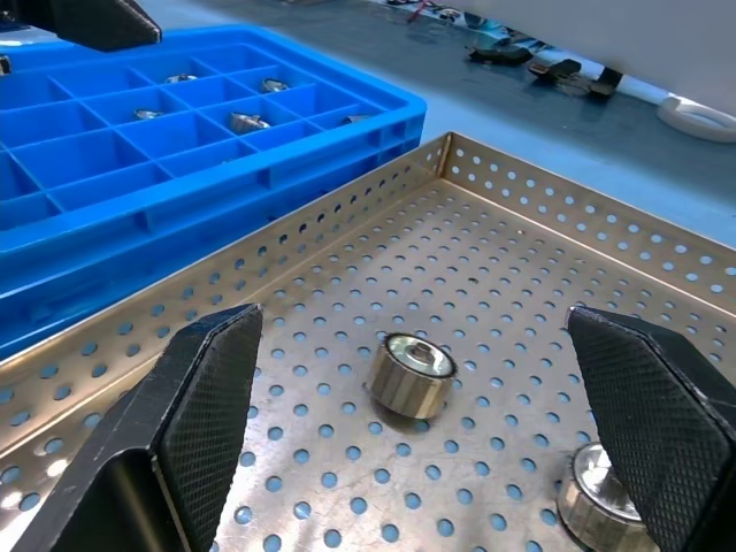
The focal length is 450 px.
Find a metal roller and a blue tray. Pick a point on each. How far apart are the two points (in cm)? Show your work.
Metal roller: pixel (412, 373), depth: about 18.9 cm
Blue tray: pixel (116, 200), depth: about 20.1 cm
Difference in the image plane: about 15.1 cm
Depth difference = 20.1 - 18.9 = 1.2 cm
Distance = sqrt(difference in the image plane^2 + depth difference^2) = sqrt(15.1^2 + 1.2^2) = 15.1 cm
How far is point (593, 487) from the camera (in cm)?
16.8
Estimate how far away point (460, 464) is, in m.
0.19
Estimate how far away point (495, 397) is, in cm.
22.0
